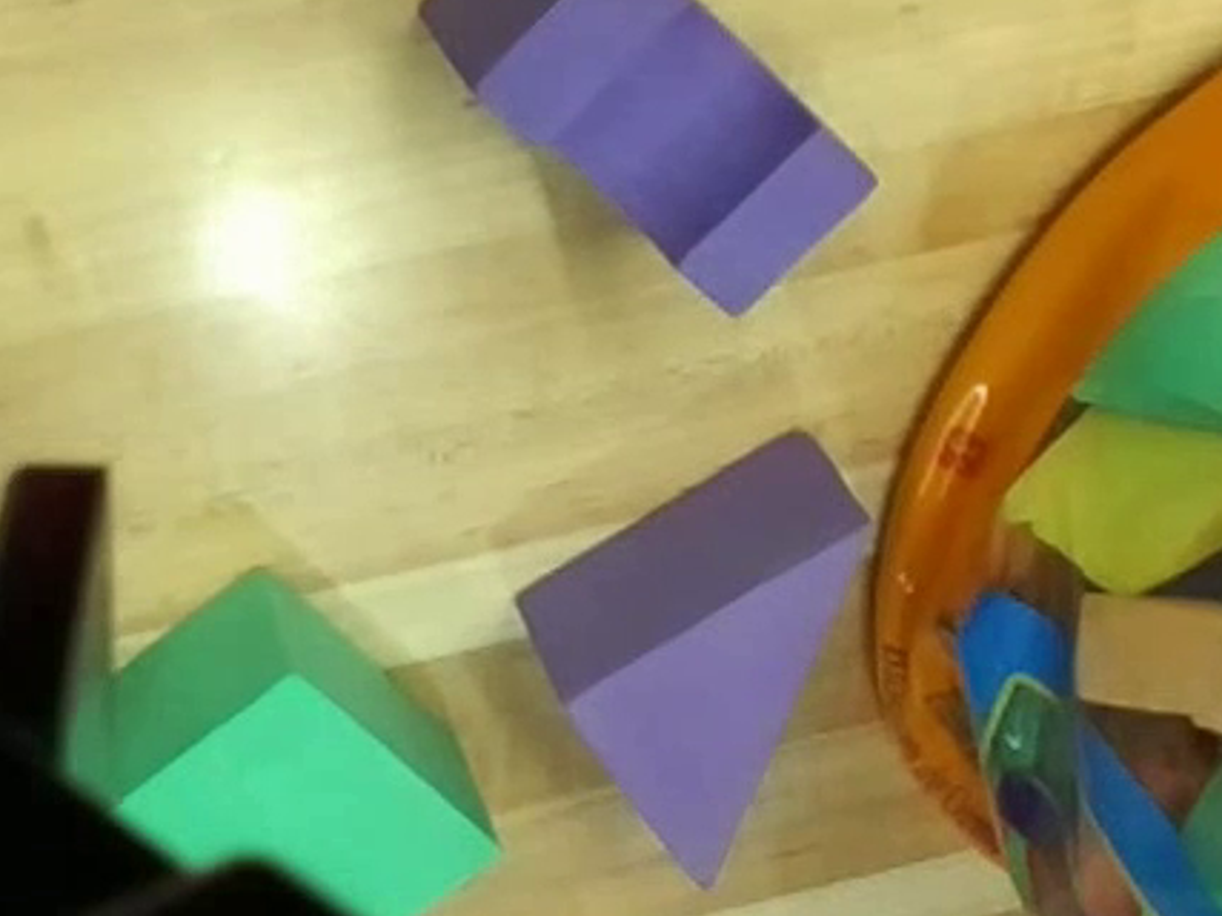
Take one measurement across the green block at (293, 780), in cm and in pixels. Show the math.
True span ≈ 8.3 cm
Endpoints: (152, 644), (427, 911)
Span in pixels = sqrt((427 - 152)^2 + (911 - 644)^2) = 383 px
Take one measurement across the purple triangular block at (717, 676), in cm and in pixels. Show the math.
True span ≈ 6.2 cm
Endpoints: (591, 752), (844, 600)
Span in pixels = sqrt((844 - 591)^2 + (752 - 600)^2) = 295 px
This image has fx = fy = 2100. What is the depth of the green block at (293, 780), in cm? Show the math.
Depth = focal length * true span / span in pixels = 2100 * 8.3 / 383 = 45.5 cm
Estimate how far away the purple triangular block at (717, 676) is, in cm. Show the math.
Depth = focal length * true span / span in pixels = 2100 * 6.2 / 295 = 44.1 cm
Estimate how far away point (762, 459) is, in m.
0.458
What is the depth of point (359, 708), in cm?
43.2
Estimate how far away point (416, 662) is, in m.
0.471
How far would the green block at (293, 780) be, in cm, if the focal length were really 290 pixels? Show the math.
Depth = focal length * true span / span in pixels = 290 * 8.3 / 383 = 6.3 cm
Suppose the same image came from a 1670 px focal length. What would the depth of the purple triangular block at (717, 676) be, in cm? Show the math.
Depth = focal length * true span / span in pixels = 1670 * 6.2 / 295 = 35.1 cm
